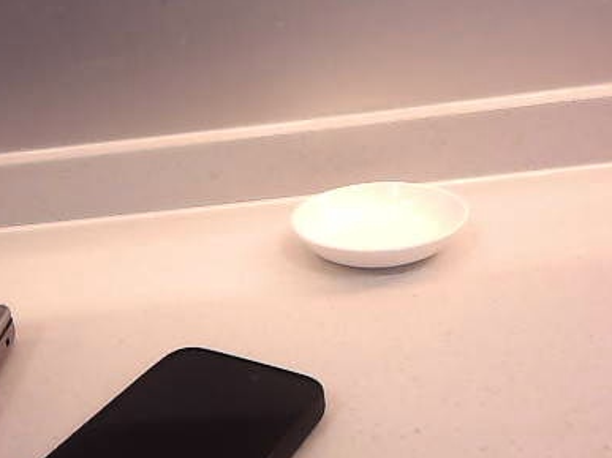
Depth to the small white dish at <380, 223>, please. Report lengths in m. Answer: Roughly 0.452 metres.
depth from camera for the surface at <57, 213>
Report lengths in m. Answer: 0.514 metres or so.
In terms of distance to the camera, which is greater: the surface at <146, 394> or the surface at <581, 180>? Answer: The surface at <581, 180>, I'd say.
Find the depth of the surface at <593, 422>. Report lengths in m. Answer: Looks like 0.279 metres.
